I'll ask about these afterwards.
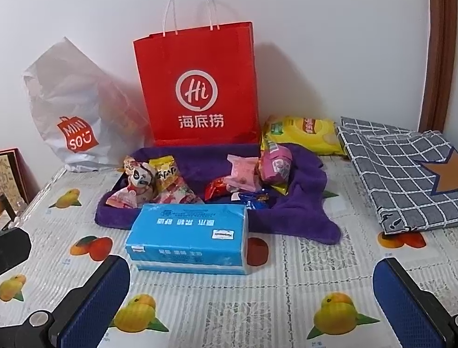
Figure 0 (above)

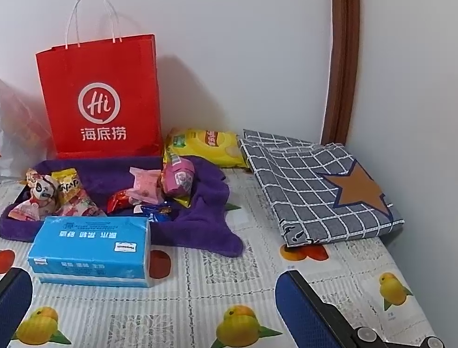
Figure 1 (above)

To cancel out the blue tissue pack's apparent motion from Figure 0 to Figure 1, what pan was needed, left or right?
left
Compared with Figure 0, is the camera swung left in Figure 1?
no
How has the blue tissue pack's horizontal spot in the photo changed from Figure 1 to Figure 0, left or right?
right
